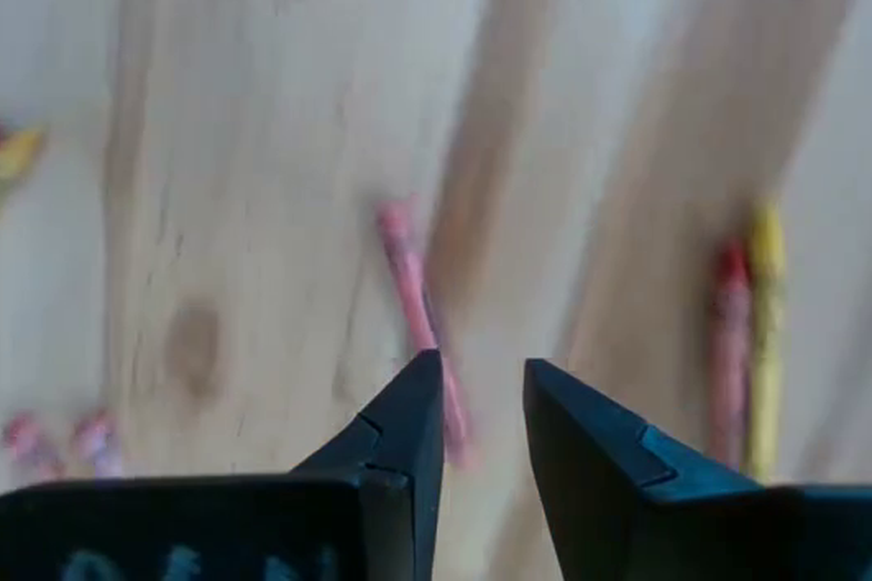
- In a straight line, how far is the pink crayon at (403, 278) from the fingertips?
- 0.055 m.
